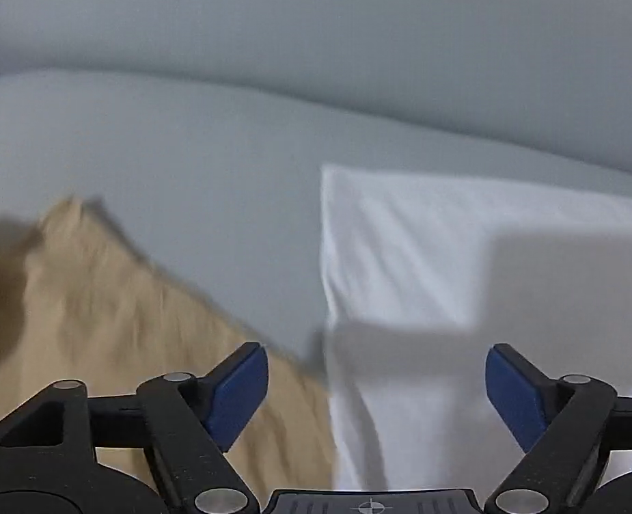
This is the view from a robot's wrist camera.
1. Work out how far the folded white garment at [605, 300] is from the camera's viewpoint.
26.7 cm.
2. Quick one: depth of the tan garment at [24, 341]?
22.2 cm.
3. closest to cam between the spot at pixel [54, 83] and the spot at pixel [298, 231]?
The spot at pixel [298, 231].
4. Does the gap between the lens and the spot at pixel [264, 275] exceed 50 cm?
No.
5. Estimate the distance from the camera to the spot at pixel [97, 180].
30.7 cm.
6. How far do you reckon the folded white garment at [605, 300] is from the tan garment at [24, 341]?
31.8 cm.
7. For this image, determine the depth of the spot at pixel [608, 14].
27.4 cm.
